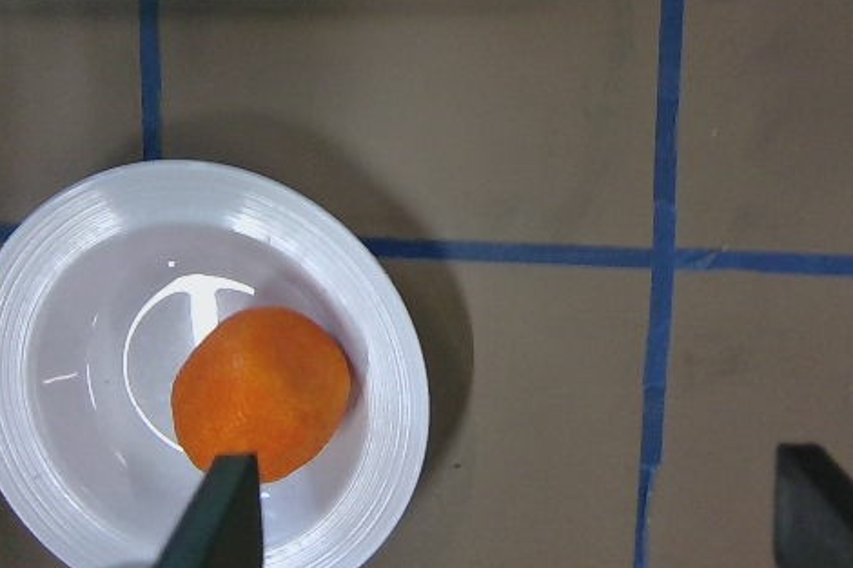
the orange how wide
7.8 centimetres

For this image, determine the depth of the orange.
36.1 centimetres

